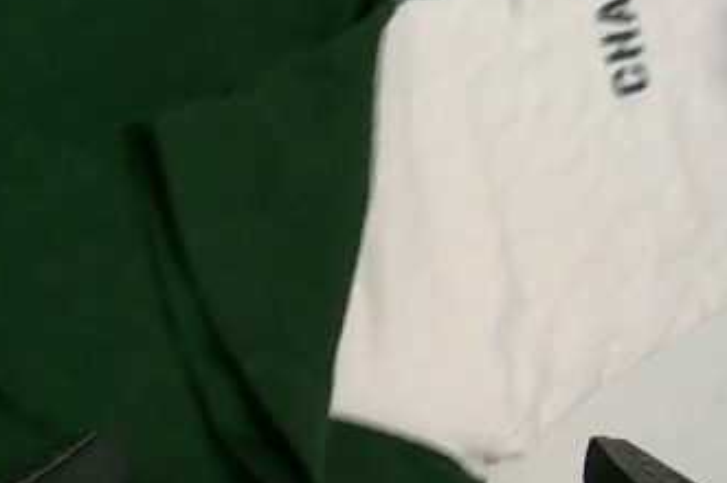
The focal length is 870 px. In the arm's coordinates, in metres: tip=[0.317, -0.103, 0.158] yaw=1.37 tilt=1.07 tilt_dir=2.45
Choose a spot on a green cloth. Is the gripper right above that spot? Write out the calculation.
Green cloth: pixel (51, 93)
Where the gripper would land: (63, 416)
Gap right in the image ≈ -0.004 m
Gap up in the image ≈ 0.093 m
Image right, in the arm's axes = (cos(yaw), sin(yaw)) = (cos(1.37), sin(1.37)) = (0.199, 0.980)
Image up, in the arm's axes = (-sin(yaw), cos(yaw)) = (-0.980, 0.199)
Move = gap right × image right + gap up × image up = -0.004 × (0.199, 0.980) + 0.093 × (-0.980, 0.199) = (-0.092, 0.015) m
Target = tip + move = (0.317, -0.103) + (-0.092, 0.015) = (0.225, -0.088) m
Distance to move = √((-0.092)² + 0.015²) = 0.093 m
Lined up (within 0.02 m)? 0.093 ≥ 0.02, so no
